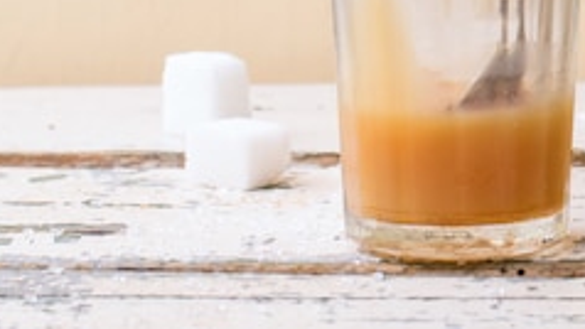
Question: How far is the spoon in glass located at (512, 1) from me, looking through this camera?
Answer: 0.748m

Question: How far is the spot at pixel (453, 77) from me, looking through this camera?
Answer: 0.745m

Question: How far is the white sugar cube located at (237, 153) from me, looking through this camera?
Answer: 0.812m

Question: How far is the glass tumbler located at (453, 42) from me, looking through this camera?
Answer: 0.746m

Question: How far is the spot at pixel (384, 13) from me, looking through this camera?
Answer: 0.748m

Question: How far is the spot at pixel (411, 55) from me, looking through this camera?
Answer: 0.746m

